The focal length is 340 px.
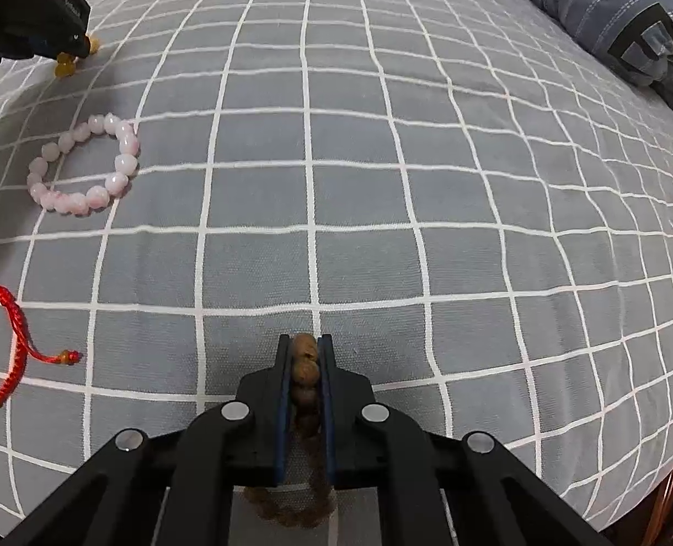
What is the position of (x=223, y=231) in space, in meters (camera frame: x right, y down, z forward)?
(-0.049, -0.018, 0.141)

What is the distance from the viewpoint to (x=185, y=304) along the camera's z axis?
0.419 feet

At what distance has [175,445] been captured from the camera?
6.3cm

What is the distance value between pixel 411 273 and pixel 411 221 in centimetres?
2.6

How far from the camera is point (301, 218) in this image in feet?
0.49

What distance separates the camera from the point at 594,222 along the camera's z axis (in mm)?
179

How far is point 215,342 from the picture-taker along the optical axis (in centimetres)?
12.4

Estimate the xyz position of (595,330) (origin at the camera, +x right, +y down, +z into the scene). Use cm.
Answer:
(14.8, 3.3, 15.0)

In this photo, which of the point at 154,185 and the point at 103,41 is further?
the point at 103,41

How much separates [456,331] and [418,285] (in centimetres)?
2.6

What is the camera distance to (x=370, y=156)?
0.17 m

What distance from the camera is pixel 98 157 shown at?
144 mm

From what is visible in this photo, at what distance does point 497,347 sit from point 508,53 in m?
0.27

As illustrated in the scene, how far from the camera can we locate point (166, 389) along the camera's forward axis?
114 millimetres

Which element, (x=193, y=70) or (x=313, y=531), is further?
(x=193, y=70)

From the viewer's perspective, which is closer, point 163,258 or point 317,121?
point 163,258

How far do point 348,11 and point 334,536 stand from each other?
13.62 inches

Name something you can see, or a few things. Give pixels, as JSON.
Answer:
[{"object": "brown wooden bead bracelet", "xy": [304, 373]}, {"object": "pink bead bracelet", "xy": [87, 169]}]
